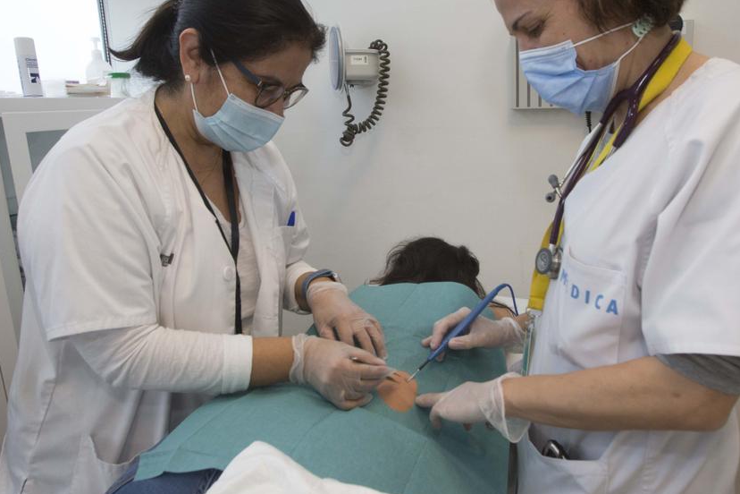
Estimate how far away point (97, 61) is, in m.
1.993
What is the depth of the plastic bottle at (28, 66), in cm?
172.1
